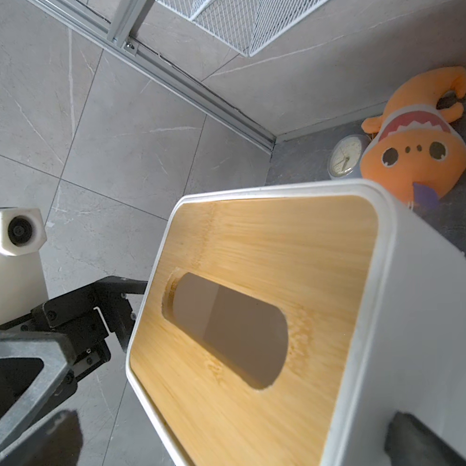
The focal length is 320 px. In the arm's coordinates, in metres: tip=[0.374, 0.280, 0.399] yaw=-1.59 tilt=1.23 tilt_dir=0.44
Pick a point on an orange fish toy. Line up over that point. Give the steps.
Orange fish toy: at (414, 156)
Spot straight below the gripper: (278, 429)
Gap right in the picture ≈ -0.002 m
Gap up in the picture ≈ 0.287 m
Picture right, in the arm's axes = (cos(yaw), sin(yaw)) = (cos(-1.59), sin(-1.59)) = (-0.019, -1.000)
Picture up, in the arm's axes = (-sin(yaw), cos(yaw)) = (1.000, -0.019)
Move = gap right * picture right + gap up * picture up = -0.002 * (-0.019, -1.000) + 0.287 * (1.000, -0.019) = (0.287, -0.003) m
Goal = tip + move = (0.374, 0.280) + (0.287, -0.003) = (0.661, 0.277) m
Distance to move = sqrt(0.287^2 + (-0.003)^2) = 0.287 m
Lined up already (within 0.02 m)? 0.287 >= 0.02, so no
